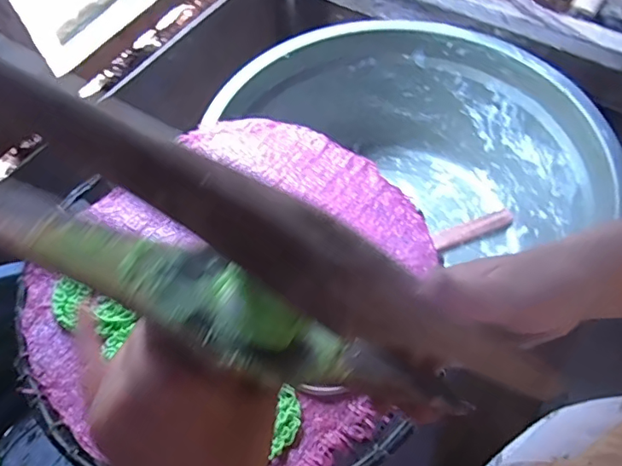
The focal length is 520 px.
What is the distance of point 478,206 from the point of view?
2.314ft

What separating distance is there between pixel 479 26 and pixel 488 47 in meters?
0.029

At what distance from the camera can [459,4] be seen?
637 mm

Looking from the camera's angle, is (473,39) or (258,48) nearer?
(473,39)

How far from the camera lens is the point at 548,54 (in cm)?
60.2

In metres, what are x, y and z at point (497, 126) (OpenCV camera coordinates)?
(0.224, -0.128, 0.658)

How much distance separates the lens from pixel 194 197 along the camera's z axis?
16.8cm

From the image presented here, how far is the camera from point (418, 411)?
0.926ft

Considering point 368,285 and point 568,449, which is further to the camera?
point 568,449

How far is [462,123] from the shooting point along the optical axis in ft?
2.267

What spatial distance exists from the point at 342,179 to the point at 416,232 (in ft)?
0.293

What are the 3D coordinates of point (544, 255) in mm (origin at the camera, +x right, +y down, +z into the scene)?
(113, 12, 264)

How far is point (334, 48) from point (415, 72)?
10.9 cm

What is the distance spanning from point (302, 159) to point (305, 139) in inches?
0.98

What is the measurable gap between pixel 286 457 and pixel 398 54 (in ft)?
1.607

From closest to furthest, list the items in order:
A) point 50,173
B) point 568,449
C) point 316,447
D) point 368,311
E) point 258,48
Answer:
point 368,311
point 568,449
point 316,447
point 50,173
point 258,48

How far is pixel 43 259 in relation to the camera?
0.556ft

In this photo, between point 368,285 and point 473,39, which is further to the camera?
point 473,39

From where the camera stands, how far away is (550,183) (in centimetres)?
60.9

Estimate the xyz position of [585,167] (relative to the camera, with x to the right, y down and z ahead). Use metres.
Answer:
(0.272, -0.064, 0.548)

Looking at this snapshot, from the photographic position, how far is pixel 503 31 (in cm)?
61.6

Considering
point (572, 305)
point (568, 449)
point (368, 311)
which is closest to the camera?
point (368, 311)

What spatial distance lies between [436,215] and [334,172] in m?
0.236
